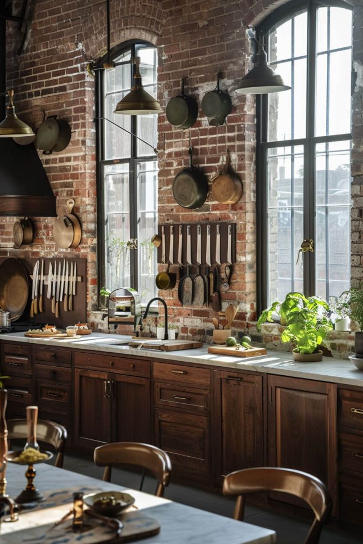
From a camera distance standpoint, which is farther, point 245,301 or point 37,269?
point 37,269

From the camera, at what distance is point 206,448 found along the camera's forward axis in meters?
5.32

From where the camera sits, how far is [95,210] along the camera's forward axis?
23.4 feet

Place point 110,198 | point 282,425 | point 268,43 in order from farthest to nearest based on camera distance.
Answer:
1. point 110,198
2. point 268,43
3. point 282,425

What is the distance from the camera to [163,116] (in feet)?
20.8

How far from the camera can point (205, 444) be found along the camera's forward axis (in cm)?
533

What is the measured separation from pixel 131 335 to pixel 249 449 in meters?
1.98

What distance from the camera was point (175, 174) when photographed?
6250mm

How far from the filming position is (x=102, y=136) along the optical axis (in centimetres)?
713

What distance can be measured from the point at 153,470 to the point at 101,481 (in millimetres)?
232

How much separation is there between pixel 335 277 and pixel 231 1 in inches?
88.0

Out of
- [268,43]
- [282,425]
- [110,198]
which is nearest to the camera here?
[282,425]

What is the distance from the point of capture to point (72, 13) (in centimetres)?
713

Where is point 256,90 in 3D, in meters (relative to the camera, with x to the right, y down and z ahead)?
(0.48, -1.17, 4.95)

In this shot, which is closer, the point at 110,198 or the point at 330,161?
the point at 330,161

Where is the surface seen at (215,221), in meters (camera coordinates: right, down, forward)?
(0.27, -0.39, 5.97)

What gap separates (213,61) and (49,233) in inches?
96.9

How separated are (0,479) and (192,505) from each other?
8.84ft

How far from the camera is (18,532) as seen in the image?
236 cm

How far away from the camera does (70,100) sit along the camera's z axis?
23.6 ft

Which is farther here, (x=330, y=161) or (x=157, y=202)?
(x=157, y=202)

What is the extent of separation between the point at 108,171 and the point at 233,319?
207 cm

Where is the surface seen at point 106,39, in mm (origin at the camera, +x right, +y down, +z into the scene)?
(-668, -2080, 6876)
